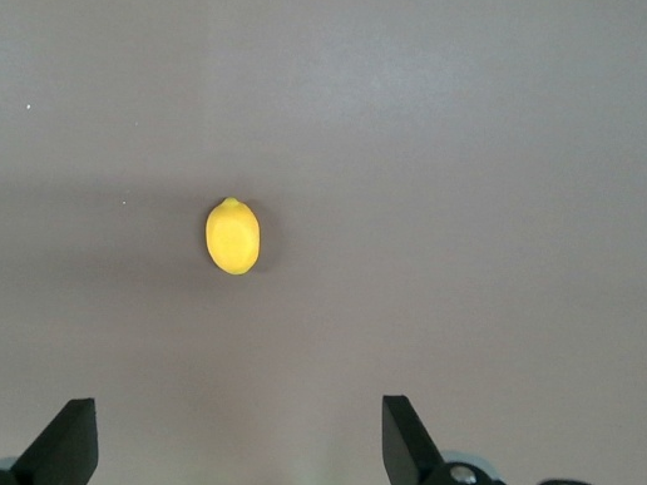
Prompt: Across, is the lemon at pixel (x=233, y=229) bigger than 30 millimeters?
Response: yes

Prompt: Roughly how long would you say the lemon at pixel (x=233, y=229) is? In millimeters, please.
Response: About 88 millimeters, I think.

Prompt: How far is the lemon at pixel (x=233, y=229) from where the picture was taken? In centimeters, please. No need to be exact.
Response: Looks like 56 centimeters.

